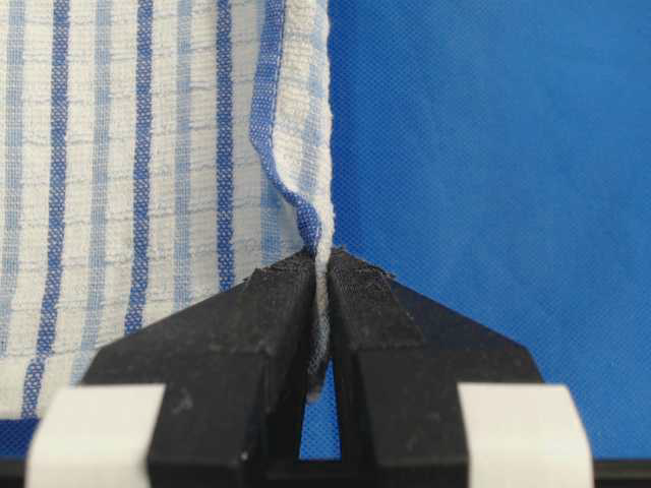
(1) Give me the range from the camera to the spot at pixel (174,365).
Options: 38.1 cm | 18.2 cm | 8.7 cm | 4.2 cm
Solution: 8.7 cm
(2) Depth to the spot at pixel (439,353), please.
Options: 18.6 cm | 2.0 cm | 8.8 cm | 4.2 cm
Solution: 8.8 cm
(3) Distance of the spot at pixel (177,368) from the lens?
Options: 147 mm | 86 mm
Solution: 86 mm
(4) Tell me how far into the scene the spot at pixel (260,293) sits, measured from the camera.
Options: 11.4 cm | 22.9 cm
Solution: 11.4 cm
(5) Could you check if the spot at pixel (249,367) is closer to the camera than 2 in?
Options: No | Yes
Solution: No
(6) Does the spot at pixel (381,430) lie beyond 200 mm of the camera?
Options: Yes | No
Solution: No
